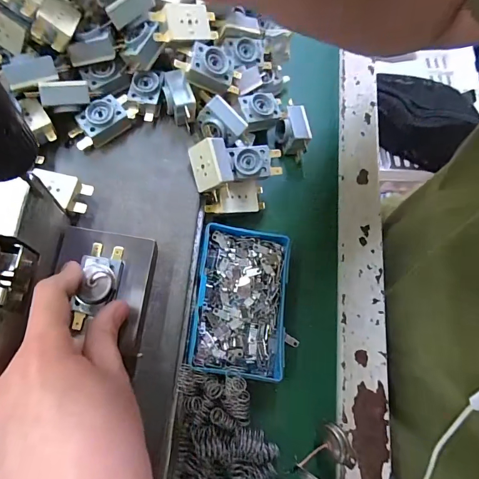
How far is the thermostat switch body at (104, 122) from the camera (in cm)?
30.1
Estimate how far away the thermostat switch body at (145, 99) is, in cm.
30.8
